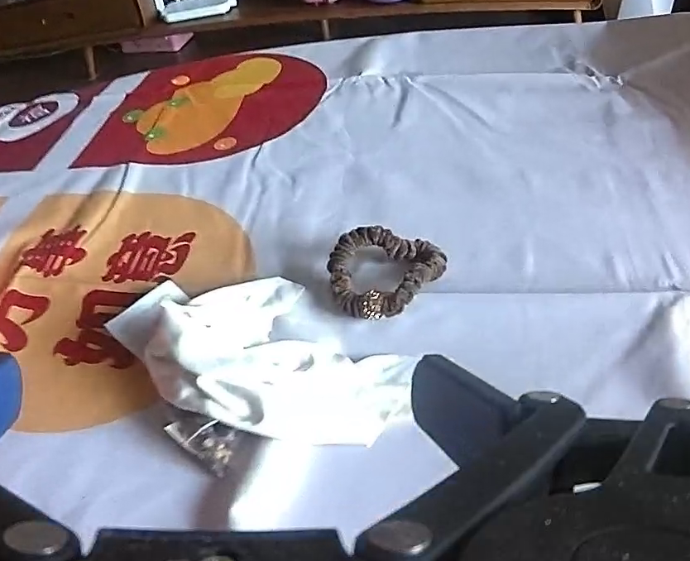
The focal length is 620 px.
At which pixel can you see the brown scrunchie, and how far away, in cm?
<386, 273>, 35 centimeters
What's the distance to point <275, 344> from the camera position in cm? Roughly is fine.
29 centimeters
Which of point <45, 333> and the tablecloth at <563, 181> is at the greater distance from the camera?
the tablecloth at <563, 181>
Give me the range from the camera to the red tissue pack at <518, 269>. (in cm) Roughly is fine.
I don't see a red tissue pack.
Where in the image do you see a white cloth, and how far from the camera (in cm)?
<266, 356>, 28 centimeters
